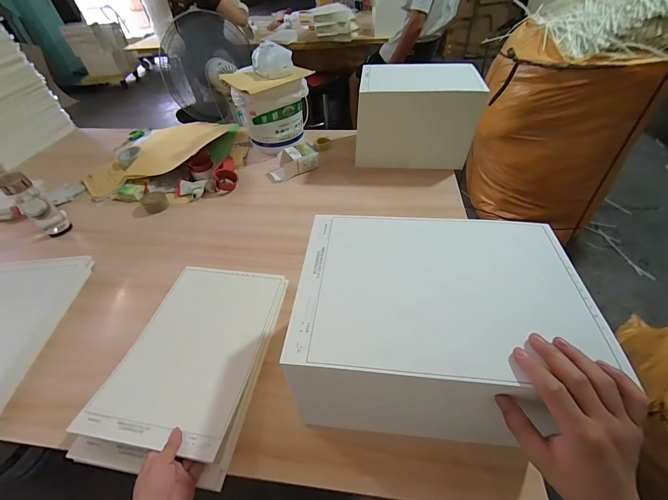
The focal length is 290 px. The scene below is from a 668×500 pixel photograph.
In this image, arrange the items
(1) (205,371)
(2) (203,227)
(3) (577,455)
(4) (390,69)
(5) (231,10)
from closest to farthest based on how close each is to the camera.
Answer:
(3) (577,455) → (1) (205,371) → (2) (203,227) → (4) (390,69) → (5) (231,10)

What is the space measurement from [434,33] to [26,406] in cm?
252.8

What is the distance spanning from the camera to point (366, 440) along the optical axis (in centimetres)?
49.9

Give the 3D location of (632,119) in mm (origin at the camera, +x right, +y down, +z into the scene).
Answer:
(1268, -556, 1236)

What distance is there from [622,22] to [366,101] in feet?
4.047

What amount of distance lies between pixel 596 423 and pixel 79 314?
938 millimetres

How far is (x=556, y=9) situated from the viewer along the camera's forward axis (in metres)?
1.477

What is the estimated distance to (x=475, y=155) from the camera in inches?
69.25

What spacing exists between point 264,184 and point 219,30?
5.699ft

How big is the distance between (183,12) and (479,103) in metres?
2.031

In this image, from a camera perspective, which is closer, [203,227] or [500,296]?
[500,296]

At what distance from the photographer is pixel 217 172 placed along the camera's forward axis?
3.069ft

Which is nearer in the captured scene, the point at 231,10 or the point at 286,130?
the point at 286,130

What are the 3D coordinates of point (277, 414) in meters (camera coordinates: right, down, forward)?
(-0.100, 0.292, 0.518)

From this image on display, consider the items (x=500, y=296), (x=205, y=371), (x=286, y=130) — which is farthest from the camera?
(x=286, y=130)

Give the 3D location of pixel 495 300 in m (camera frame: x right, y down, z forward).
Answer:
(0.238, 0.074, 0.428)

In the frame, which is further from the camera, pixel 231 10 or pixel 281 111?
pixel 231 10

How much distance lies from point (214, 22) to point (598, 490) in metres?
2.684

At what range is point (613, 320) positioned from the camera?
1.858m

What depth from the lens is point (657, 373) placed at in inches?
43.03

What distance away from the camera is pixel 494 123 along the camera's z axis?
1.503 metres

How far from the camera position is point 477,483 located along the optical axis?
0.451m

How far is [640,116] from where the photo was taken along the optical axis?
1241 millimetres
